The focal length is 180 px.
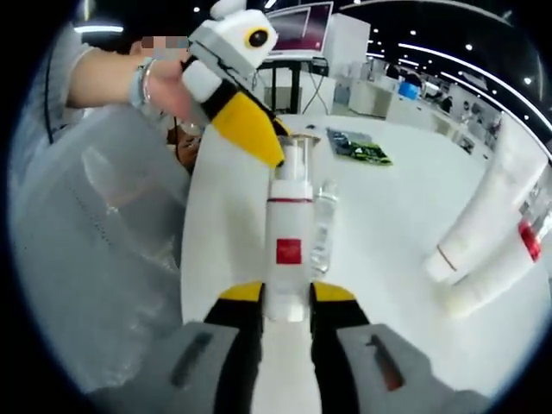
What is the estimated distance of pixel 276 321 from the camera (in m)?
0.10

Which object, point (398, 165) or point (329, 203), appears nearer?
point (329, 203)

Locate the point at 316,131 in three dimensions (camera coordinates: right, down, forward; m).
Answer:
(0.075, -0.167, 0.399)

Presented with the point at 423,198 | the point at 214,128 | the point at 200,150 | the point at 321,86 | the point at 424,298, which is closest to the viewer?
the point at 424,298

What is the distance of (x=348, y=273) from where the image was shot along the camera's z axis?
0.521ft

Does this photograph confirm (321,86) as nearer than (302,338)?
No

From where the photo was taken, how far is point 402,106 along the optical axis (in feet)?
6.83

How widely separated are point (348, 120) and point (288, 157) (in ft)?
1.60

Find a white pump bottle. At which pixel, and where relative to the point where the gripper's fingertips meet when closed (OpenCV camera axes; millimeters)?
[287,250], offset (-10, -27, -24)

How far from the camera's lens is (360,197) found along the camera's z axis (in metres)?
0.24

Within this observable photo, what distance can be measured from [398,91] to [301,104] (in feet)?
6.13

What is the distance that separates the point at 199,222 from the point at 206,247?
3.6 cm

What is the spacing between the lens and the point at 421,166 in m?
0.33

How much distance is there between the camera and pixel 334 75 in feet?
11.00

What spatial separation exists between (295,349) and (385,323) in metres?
0.09

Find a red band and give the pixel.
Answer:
(530,241)

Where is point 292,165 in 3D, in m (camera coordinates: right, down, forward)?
(0.005, -0.023, 0.108)

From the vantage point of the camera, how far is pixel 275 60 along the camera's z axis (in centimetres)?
35.9

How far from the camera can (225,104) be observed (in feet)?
0.30

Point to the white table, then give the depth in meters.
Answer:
(388, 198), 0.240 meters
